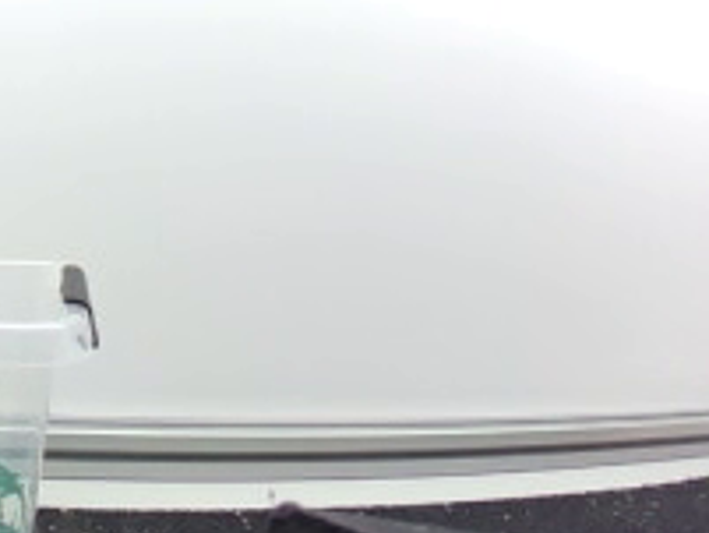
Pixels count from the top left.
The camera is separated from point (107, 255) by 59.3cm.
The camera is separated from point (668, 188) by 79.2cm.
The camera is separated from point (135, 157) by 59.0cm.
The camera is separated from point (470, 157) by 69.7cm.
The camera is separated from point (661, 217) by 79.3cm.
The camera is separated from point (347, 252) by 66.6cm.
